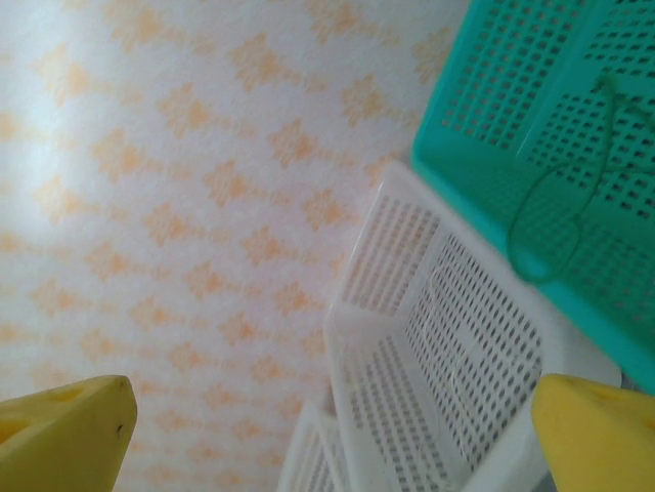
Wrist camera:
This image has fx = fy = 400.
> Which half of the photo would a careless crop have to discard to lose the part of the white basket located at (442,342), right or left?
Right.
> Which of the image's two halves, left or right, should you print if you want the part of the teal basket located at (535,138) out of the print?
Left.
